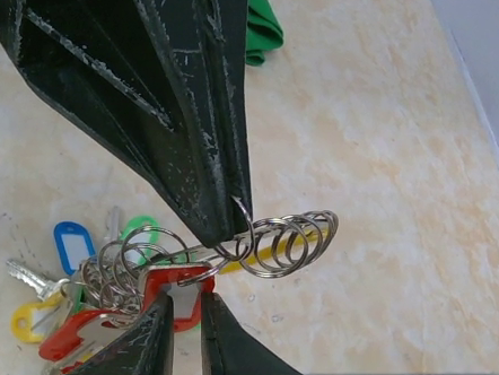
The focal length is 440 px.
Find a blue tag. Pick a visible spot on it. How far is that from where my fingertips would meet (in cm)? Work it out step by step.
Where the fingertips would meet: at (189, 302), depth ~ 14.9 cm
Blue tag: at (73, 241), depth ~ 27.6 cm
Ahead = object depth - fingertip depth = 27.6 - 14.9 = 12.7 cm
Right of the fingertips ~ -7.6 cm
Down from the fingertips ~ -2.1 cm
Total distance = sqrt(ahead**2 + right**2 + down**2) = sqrt(12.7**2 + (-7.6)**2 + (-2.1)**2) = 14.9 cm
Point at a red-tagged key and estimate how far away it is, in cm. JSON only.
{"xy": [159, 278], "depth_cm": 14.0}
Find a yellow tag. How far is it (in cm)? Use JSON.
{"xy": [32, 322], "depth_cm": 25.2}
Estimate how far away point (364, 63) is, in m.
0.500
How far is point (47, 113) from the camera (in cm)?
30.3
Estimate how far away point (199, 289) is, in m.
0.145
